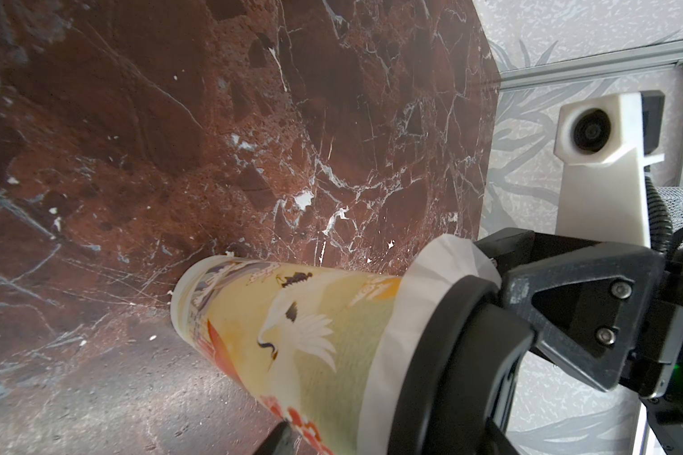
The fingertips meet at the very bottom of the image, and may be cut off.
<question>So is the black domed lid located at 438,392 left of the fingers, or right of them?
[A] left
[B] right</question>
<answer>B</answer>
